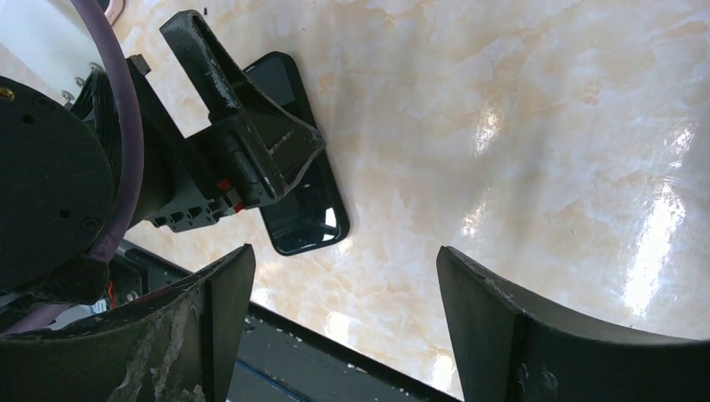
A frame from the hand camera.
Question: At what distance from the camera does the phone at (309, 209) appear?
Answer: ~279 mm

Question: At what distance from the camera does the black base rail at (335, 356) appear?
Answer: ~312 mm

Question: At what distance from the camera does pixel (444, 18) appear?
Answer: ~215 mm

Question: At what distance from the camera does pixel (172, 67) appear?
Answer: ~343 mm

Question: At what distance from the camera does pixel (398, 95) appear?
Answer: ~238 mm

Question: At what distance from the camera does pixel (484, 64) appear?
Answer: ~209 mm

